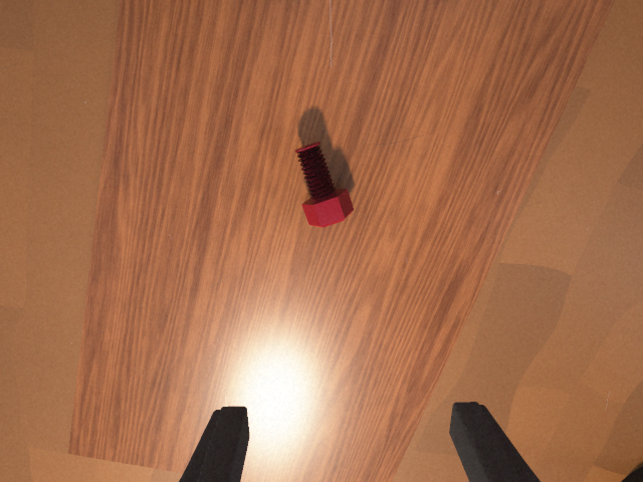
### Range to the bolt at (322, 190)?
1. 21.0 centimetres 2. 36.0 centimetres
1.

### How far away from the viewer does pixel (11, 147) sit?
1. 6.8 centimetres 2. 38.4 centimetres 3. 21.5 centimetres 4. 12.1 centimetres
3.

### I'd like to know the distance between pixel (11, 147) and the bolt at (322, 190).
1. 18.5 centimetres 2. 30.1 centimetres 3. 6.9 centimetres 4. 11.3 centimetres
1.

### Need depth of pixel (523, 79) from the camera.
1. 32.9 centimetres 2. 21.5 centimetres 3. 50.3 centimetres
2.

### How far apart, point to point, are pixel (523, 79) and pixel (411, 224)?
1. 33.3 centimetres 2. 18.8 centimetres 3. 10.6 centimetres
3.

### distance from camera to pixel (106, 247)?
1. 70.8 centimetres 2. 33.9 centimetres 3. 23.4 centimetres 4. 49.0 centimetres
3.

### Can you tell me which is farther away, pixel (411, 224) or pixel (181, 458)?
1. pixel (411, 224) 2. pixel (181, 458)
2.

